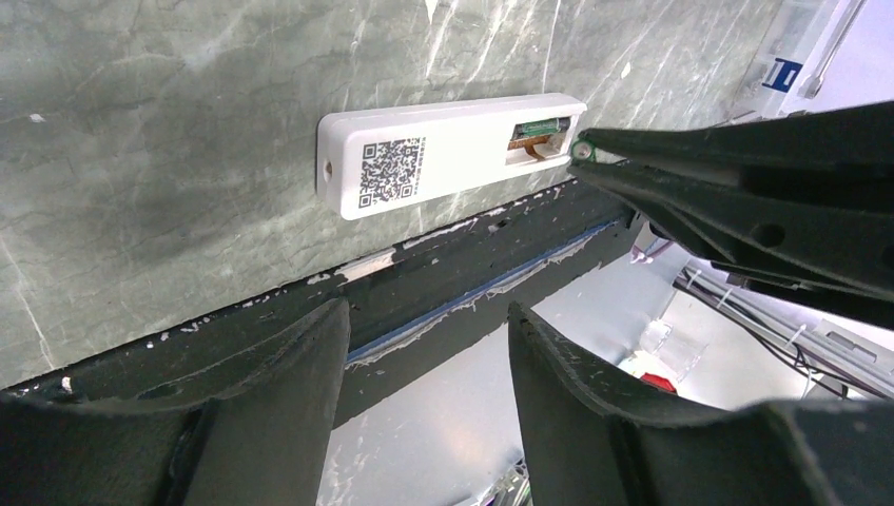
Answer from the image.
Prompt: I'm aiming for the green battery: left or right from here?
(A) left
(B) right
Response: (B)

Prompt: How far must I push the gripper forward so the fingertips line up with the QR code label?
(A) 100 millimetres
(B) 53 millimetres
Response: (B)

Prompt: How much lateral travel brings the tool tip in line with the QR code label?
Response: 14 millimetres left

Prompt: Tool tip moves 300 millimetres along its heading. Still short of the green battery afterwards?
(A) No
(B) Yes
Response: (A)

